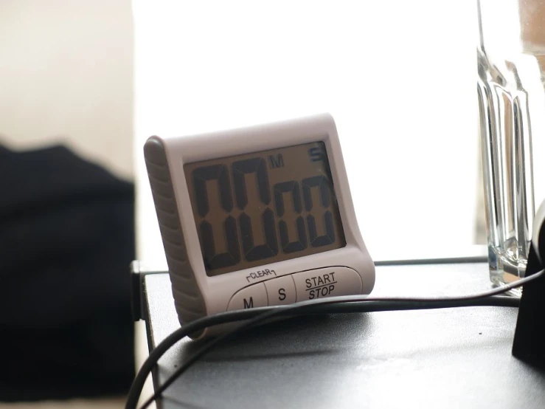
(1) How far does the camera sit from the white timer body @ column 231, row 201? Use a full sentence.
Solution: Looking through the camera, the white timer body @ column 231, row 201 is about 13.8 inches away.
(2) How far does the camera sit from the ribbed side of timer @ column 172, row 235? Use a full sentence.
Solution: Along the camera's viewing axis, the ribbed side of timer @ column 172, row 235 is 13.5 inches out.
(3) How far into the scene is the rounded white plastic casing @ column 186, row 238, counting from the camera? Use a full sentence.
Solution: The rounded white plastic casing @ column 186, row 238 appears at a camera distance of 13.4 inches.
(4) Compute the depth of the start stop button @ column 327, row 283 in camera coordinates. Use a full sentence.
Solution: The start stop button @ column 327, row 283 sits 14.1 inches from the camera.
(5) distance camera the timer screen digits @ column 263, row 207
Use a full sentence.
Solution: In camera coordinates, the timer screen digits @ column 263, row 207 have a depth of 14.0 inches.
(6) The 00:00 display @ column 265, row 216 is how far from the camera? Use a full sentence.
Solution: From where the picture was taken, the 00:00 display @ column 265, row 216 is about 14.0 inches away.
(7) What distance is pixel column 299, row 279 from the camera at? Use a full sentence.
Solution: The photo places pixel column 299, row 279 at a depth of 13.9 inches.
